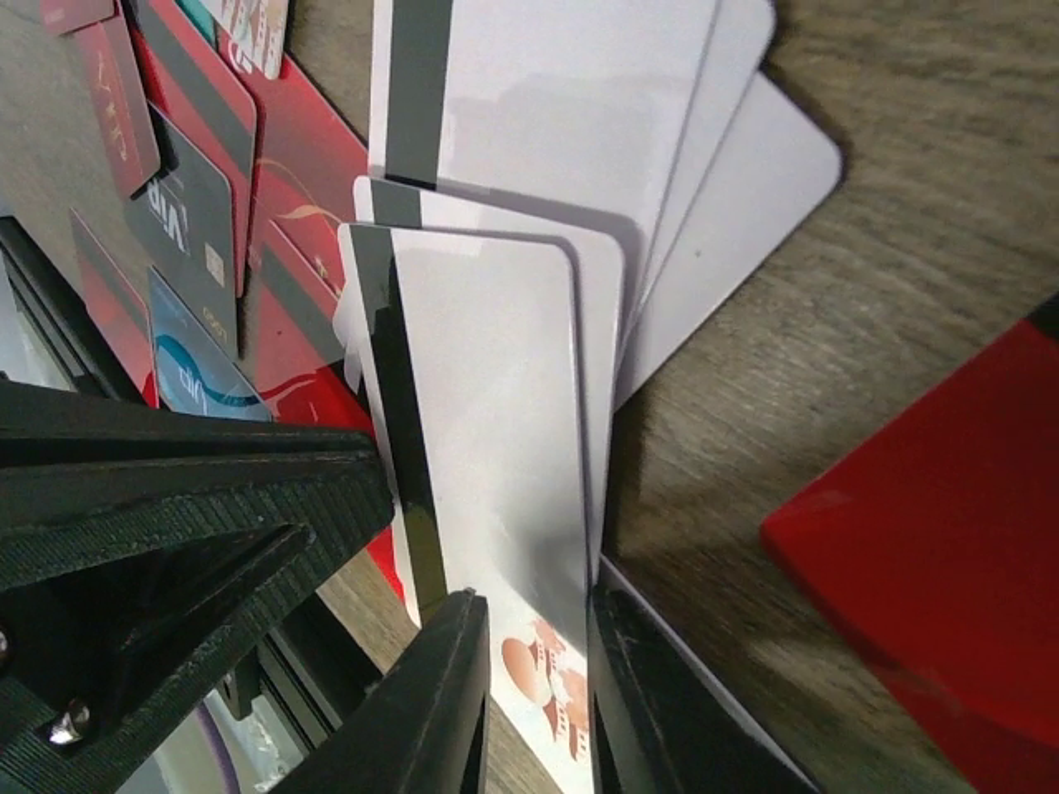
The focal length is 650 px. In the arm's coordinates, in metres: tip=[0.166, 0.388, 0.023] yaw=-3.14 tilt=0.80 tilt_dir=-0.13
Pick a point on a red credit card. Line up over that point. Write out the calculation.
Red credit card: at (105, 42)
Spot straight below the gripper: (563, 612)
Offset right in the image ≈ -0.168 m
Offset up in the image ≈ 0.097 m
Image right, in the arm's axes = (cos(yaw), sin(yaw)) = (cos(-3.14), sin(-3.14)) = (-1.000, -0.002)
Image up, in the arm's axes = (-sin(yaw), cos(yaw)) = (0.002, -1.000)
Move = offset right × image right + offset up × image up = -0.168 × (-1.000, -0.002) + 0.097 × (0.002, -1.000) = (0.168, -0.097) m
Target = tip + move = (0.166, 0.388) + (0.168, -0.097) = (0.334, 0.291) m
Distance to move = √(0.168² + (-0.097)²) = 0.194 m
Lined up to begin with (within 0.02 m)? 0.194 ≥ 0.02, so no
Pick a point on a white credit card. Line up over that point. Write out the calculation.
White credit card: at (541, 108)
Spot straight below the gripper: (563, 612)
Offset right in the image ≈ -0.004 m
Offset up in the image ≈ 0.071 m
Image right, in the arm's axes = (cos(yaw), sin(yaw)) = (cos(-3.14), sin(-3.14)) = (-1.000, -0.002)
Image up, in the arm's axes = (-sin(yaw), cos(yaw)) = (0.002, -1.000)
Move = offset right × image right + offset up × image up = -0.004 × (-1.000, -0.002) + 0.071 × (0.002, -1.000) = (0.004, -0.071) m
Target = tip + move = (0.166, 0.388) + (0.004, -0.071) = (0.170, 0.317) m
Distance to move = √(0.004² + (-0.071)²) = 0.071 m
Lined up to begin with (within 0.02 m)? 0.071 ≥ 0.02, so no
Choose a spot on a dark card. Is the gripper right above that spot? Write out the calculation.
Dark card: at (182, 215)
Spot straight below the gripper: (563, 612)
Offset right in the image ≈ -0.141 m
Offset up in the image ≈ 0.052 m
Image right, in the arm's axes = (cos(yaw), sin(yaw)) = (cos(-3.14), sin(-3.14)) = (-1.000, -0.002)
Image up, in the arm's axes = (-sin(yaw), cos(yaw)) = (0.002, -1.000)
Move = offset right × image right + offset up × image up = -0.141 × (-1.000, -0.002) + 0.052 × (0.002, -1.000) = (0.141, -0.052) m
Target = tip + move = (0.166, 0.388) + (0.141, -0.052) = (0.307, 0.336) m
Distance to move = √(0.141² + (-0.052)²) = 0.150 m
Lined up (within 0.02 m)? 0.150 ≥ 0.02, so no
